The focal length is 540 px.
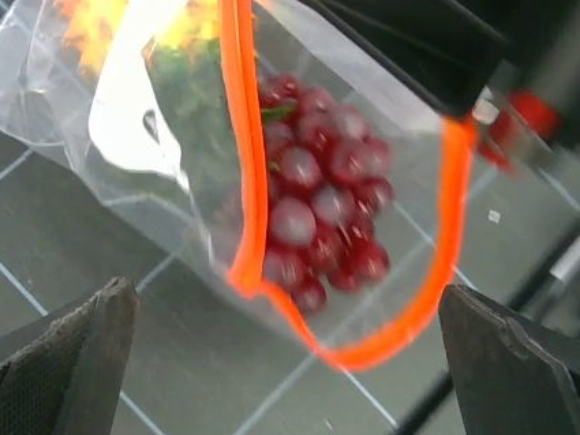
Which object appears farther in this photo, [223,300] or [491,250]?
[491,250]

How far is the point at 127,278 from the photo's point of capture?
338 millimetres

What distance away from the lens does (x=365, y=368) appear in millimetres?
348

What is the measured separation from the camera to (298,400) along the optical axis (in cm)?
33.7

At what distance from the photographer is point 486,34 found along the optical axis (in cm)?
10.9

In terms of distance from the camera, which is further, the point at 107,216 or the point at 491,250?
the point at 491,250

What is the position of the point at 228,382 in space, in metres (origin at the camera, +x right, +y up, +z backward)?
(-0.038, -0.103, -0.332)

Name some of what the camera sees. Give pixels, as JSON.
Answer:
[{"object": "red-orange zipper", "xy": [449, 201]}]

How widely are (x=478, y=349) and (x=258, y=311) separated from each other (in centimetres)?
23.5

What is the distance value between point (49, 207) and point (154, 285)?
8.0 cm

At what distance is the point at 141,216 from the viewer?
0.340 meters

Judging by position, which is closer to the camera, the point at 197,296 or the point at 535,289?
the point at 197,296

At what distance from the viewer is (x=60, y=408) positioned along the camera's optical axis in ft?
0.330

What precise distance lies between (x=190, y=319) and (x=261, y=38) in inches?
7.67

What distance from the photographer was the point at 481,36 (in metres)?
0.110

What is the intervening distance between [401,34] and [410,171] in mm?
254

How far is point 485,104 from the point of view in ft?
0.369

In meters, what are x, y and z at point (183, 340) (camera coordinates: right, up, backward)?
(-0.066, -0.076, -0.332)
